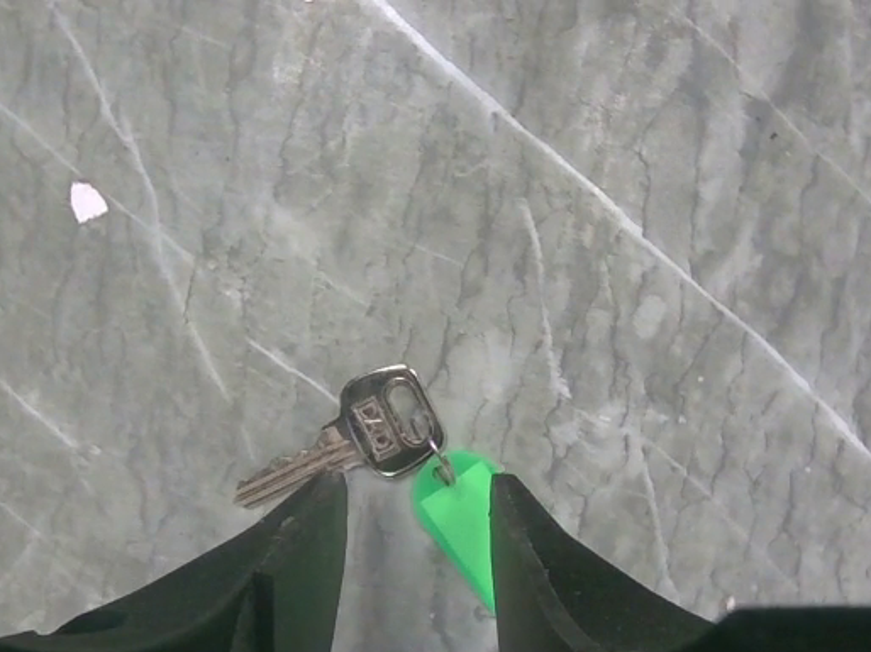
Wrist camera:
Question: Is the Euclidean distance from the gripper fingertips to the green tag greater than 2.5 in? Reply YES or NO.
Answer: NO

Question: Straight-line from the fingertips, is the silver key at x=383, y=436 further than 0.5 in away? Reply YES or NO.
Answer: YES

